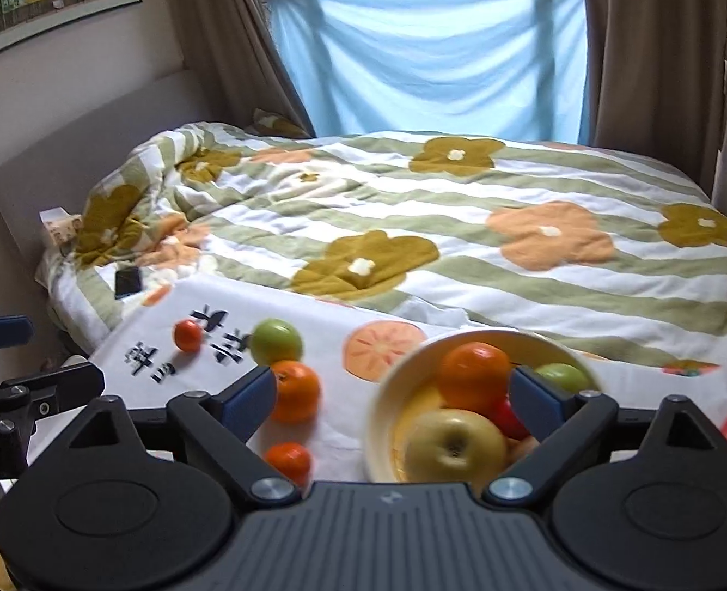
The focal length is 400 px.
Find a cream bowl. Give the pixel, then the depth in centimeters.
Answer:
(378,420), 31.7 centimeters

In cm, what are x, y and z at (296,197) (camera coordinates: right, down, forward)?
(-19.4, -27.7, 113.2)

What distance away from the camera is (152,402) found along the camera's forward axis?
0.396 metres

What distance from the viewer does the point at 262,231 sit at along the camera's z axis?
1046 mm

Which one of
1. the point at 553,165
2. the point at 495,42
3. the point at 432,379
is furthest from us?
the point at 495,42

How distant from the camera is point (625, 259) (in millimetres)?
705

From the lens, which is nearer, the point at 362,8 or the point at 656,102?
the point at 656,102

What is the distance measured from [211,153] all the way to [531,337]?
1419 mm

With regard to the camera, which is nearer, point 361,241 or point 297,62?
point 361,241

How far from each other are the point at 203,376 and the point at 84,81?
1.455 m

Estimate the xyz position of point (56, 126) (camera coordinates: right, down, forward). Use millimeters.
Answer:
(-1124, -582, 1059)

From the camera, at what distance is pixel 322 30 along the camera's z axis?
145.4cm

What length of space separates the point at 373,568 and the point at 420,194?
3.404ft

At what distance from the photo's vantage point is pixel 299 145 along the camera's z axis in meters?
1.408

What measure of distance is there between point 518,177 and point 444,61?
2.303ft

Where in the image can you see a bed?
(493, 244)

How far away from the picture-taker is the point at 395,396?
34.0 centimetres

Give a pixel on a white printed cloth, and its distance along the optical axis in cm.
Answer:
[329,333], 44.0 cm

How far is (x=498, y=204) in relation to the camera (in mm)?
926

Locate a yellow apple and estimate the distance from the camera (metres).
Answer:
(454, 446), 0.247 metres

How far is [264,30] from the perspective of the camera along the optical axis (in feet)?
4.730
